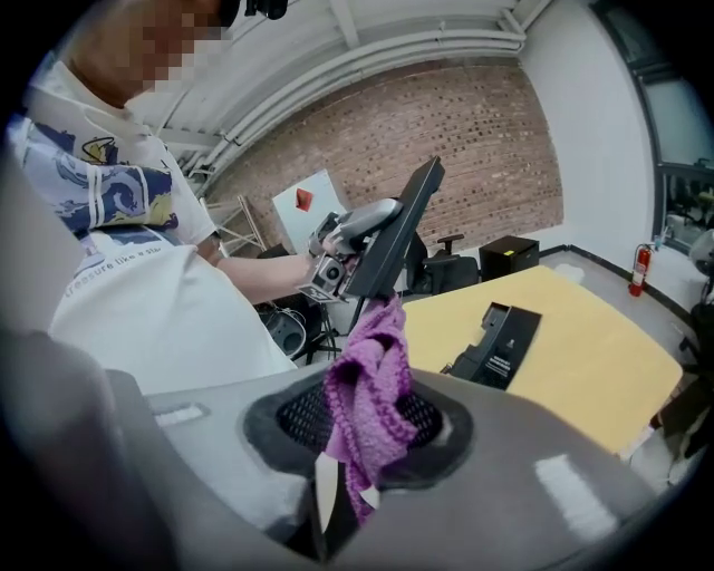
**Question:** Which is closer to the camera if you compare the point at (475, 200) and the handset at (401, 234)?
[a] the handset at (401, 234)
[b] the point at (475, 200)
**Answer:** a

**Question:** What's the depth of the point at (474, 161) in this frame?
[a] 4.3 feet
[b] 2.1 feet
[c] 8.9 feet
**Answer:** a

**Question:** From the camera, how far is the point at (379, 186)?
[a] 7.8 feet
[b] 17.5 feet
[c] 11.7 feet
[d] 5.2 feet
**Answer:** d

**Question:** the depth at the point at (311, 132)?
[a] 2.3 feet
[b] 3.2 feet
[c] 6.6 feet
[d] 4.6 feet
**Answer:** d

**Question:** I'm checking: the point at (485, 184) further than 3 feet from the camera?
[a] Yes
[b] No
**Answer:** a

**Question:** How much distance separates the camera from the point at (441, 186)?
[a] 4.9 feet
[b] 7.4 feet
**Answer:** a

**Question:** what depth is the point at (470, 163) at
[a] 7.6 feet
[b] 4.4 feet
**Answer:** b

